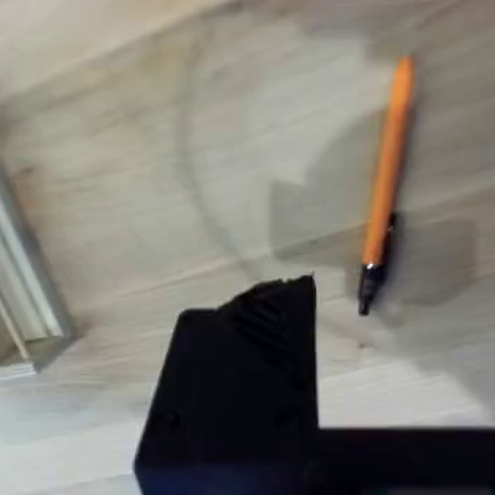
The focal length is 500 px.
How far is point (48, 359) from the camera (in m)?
0.321
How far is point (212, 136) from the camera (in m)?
0.284
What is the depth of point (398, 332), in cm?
30.5
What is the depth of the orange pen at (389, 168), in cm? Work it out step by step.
True size ≈ 14.3 cm
Opposite edges: (366, 314), (407, 56)
Apparent size = √((407 − 366)² + (314 − 56)²) = 261 px
Depth = focal length × true size / apparent size = 500 × 14.3 / 261 = 27.4 cm
